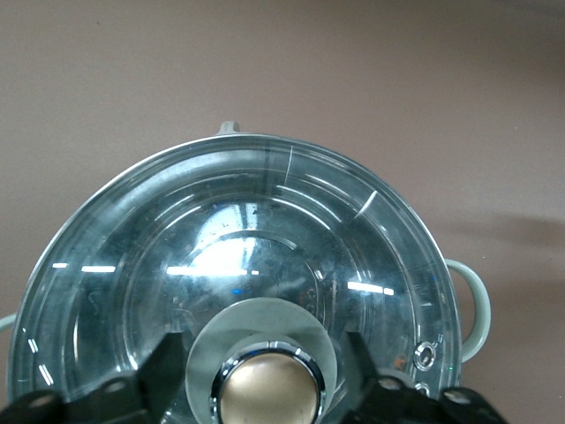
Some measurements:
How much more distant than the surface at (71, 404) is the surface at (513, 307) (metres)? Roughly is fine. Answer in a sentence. It's 0.24m farther away.
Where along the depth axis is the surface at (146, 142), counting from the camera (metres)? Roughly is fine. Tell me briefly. Roughly 0.29m from the viewpoint.
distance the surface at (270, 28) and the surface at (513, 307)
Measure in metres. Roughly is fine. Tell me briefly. Roughly 0.37m in a straight line.
